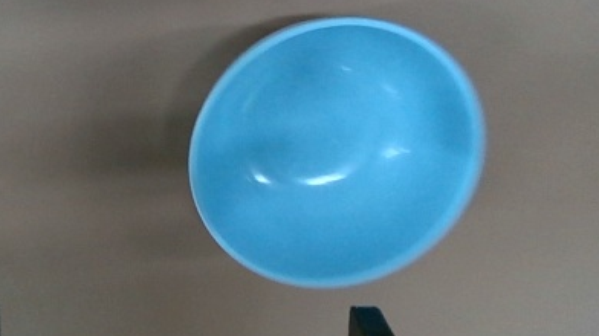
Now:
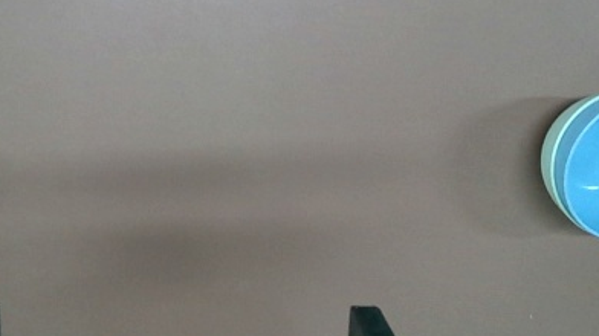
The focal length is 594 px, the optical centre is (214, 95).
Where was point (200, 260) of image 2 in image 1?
out of view
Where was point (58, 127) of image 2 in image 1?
[4, 228]
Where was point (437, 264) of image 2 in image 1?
[594, 332]
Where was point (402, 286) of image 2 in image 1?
out of view
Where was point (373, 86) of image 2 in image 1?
[521, 102]
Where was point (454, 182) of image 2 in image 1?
out of view
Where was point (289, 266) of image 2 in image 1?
out of view
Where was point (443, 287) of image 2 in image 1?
out of view
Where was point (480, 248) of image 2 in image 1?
out of view
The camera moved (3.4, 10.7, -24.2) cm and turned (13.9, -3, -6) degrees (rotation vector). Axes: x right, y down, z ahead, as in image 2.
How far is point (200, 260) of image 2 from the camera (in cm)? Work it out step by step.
In image 1: out of view, so can't triangulate
Estimated depth: about 56.0 cm
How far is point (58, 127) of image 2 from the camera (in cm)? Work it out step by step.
In image 1: (4, 228)
Lens distortion: small
With the camera's turn undone = (4, 228) rotated by (-13.9, 3, 6) degrees = (1, 363)
Disparity in y = 363 - 127 = 236 px
Pixels from centre = 363 - 95 = 268 px
Depth = (focal length * move down - pixels from centre * move ahead) / disparity = (594 * 10.7 - 268 * (-24.2)) / 236 = (6355.8 - (-6485.6)) / 236 = 12841.4 / 236 = 54.4 cm
